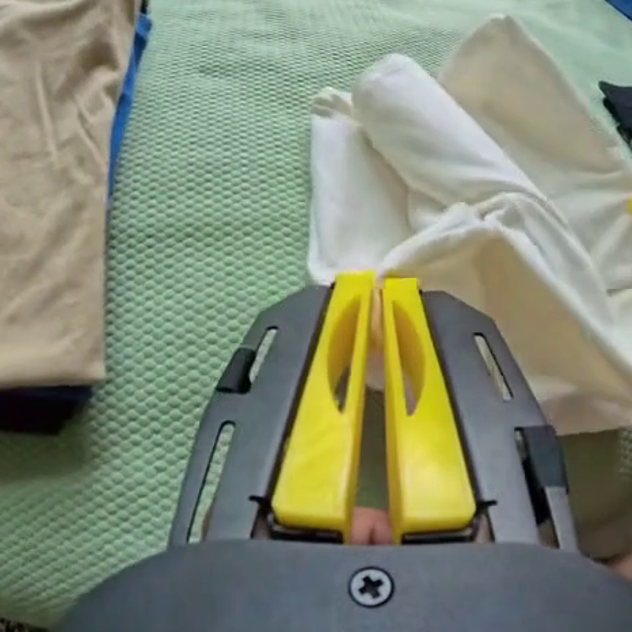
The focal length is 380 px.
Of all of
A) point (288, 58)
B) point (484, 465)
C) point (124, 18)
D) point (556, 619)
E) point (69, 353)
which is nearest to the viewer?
point (556, 619)

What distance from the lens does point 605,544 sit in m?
0.225

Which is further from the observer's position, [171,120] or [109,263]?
[171,120]

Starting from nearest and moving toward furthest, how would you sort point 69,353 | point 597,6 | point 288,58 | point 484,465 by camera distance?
point 484,465, point 69,353, point 288,58, point 597,6

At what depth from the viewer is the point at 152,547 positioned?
0.197 m

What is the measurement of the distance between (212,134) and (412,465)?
0.306 m

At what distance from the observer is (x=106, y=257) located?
252 millimetres

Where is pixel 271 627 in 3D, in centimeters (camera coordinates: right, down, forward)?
(-0.8, 4.5, 4.5)

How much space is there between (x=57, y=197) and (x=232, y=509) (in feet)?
0.762

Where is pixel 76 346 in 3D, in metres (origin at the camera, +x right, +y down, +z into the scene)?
(-0.133, 0.018, 0.191)

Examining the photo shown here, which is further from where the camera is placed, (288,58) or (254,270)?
(288,58)

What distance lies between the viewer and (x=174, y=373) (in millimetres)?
232

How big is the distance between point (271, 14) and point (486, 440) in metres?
0.518

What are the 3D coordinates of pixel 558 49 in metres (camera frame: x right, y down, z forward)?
(0.389, -0.451, 0.453)

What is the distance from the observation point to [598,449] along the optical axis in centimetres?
21.7

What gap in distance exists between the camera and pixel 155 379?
0.230m

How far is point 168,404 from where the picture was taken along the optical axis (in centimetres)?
22.6

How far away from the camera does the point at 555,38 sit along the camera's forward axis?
475 millimetres

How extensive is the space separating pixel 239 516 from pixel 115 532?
7.81 inches

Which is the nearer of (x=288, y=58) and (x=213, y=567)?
(x=213, y=567)

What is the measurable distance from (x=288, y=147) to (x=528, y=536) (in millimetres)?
309

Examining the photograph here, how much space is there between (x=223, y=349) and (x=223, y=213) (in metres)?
0.100

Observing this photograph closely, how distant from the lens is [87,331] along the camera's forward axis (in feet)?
0.643
